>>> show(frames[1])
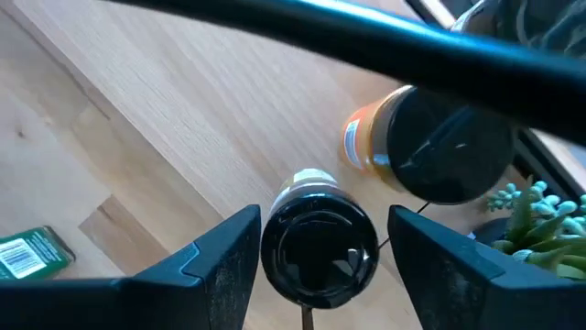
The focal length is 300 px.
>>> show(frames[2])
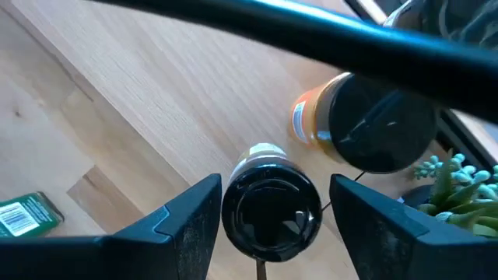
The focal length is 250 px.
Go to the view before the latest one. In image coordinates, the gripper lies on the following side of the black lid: left.
